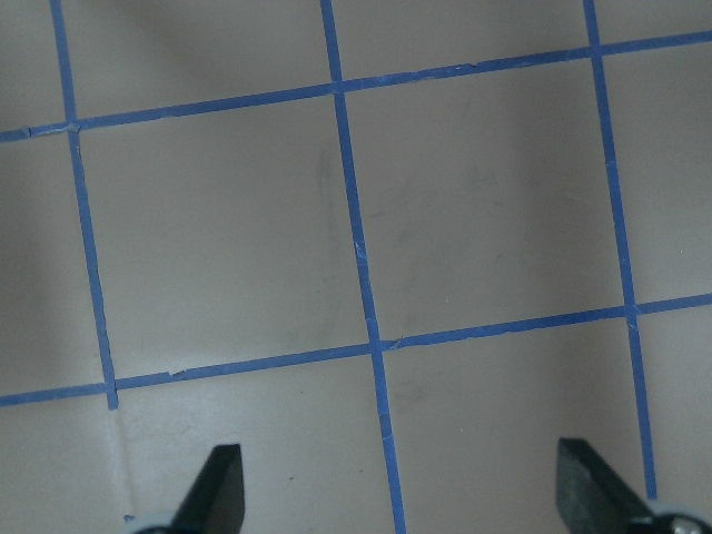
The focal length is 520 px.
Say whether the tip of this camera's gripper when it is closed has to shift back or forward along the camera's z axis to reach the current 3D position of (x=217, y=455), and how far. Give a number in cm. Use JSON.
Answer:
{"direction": "back", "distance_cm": 2.2}

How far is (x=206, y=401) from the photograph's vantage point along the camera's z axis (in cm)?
47.5

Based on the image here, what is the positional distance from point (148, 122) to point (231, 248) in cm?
13.6

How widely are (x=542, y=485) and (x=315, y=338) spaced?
0.824 feet

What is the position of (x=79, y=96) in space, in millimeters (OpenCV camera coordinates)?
(-252, -155, 466)

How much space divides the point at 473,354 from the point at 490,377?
2.7 cm

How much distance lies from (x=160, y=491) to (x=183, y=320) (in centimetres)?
15.9

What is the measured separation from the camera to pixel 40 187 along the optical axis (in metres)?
0.47

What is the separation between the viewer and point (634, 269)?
0.47 m

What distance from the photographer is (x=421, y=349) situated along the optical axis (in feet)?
1.56

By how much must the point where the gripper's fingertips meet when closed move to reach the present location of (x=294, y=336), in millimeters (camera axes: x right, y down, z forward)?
(-70, 6, 314)

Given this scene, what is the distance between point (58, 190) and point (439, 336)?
372mm

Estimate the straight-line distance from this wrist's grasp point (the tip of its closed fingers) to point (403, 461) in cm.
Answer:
34.2

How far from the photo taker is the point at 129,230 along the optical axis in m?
0.47

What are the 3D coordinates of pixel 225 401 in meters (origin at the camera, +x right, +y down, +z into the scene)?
(-0.122, 0.123, 0.475)

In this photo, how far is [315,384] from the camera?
1.560ft

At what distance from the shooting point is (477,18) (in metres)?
0.47

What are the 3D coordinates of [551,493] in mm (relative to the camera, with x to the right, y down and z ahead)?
(179, 211, 480)

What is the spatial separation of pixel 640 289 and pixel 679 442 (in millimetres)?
148

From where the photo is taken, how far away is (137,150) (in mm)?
468

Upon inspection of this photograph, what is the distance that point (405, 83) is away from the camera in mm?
469

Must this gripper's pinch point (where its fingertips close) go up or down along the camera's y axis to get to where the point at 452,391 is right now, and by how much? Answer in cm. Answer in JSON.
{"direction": "down", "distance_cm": 5.7}
